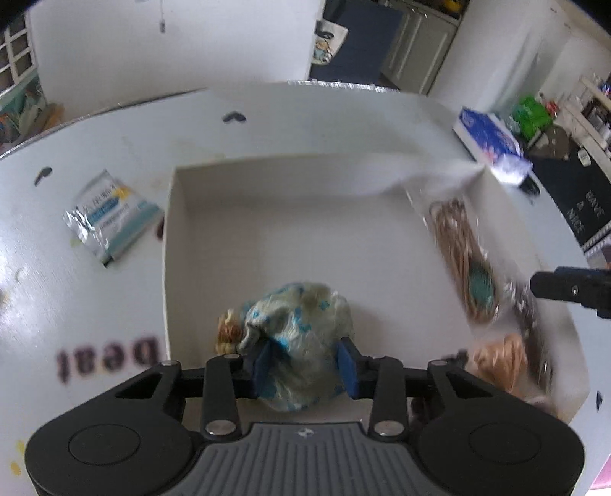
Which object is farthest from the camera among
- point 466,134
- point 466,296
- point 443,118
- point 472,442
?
point 443,118

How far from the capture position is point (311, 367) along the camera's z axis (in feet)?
0.431

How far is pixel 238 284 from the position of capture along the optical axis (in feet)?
0.645

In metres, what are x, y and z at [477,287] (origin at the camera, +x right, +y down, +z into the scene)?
(0.148, 0.007, 0.212)

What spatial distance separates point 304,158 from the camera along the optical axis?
20.4 centimetres

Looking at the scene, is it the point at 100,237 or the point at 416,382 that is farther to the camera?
the point at 100,237

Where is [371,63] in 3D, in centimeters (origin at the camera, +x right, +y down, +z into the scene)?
(32.4, -104.4, 106.5)

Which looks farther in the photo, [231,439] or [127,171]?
[127,171]

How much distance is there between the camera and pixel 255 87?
13.18 inches

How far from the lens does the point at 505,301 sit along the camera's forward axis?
208mm

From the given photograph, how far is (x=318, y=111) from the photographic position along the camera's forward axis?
12.67 inches

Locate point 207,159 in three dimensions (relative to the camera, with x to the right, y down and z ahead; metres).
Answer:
(-0.096, -0.118, 0.254)

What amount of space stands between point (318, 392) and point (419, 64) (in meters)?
2.300

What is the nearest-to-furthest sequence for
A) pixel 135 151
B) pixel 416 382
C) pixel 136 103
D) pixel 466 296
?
pixel 416 382, pixel 466 296, pixel 135 151, pixel 136 103

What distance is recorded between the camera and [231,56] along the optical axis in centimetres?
83.8

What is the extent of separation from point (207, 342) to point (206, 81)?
1.167 meters

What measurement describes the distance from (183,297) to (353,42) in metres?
1.342

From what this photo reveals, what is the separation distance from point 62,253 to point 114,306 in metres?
0.087

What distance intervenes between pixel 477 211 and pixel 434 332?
0.173 m

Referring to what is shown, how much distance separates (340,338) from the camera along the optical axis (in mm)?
141

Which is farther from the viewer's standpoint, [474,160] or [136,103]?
[474,160]

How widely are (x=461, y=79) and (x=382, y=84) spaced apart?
836 millimetres

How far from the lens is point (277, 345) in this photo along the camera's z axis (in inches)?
5.32
